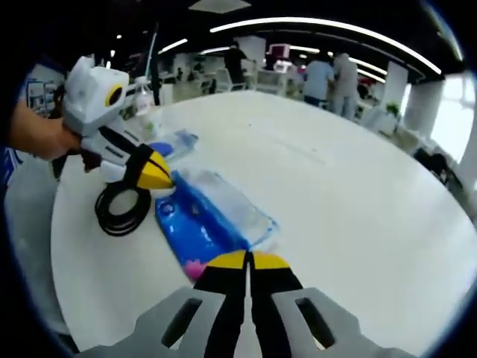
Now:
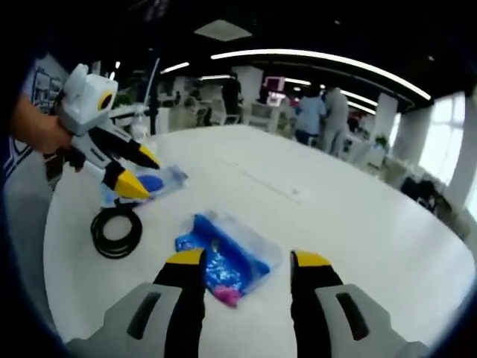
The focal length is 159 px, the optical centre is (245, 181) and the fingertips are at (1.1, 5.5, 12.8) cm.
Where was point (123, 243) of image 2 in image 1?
[129, 217]
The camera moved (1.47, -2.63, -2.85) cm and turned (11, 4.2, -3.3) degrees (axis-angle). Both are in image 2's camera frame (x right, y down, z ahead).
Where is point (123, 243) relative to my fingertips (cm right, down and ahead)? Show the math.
Same point in image 1: (129, 217)
Lens distortion: too large to triangulate
Depth: about 18.0 cm
Right of the camera: about -19.2 cm
Down from the camera: about 9.7 cm
From the fingertips = (right, down, depth) - fingertips = (-19.2, 9.7, 18.0) - (1.1, 5.5, 12.8) = (-20.3, 4.2, 5.2) cm
Between the fingers? no
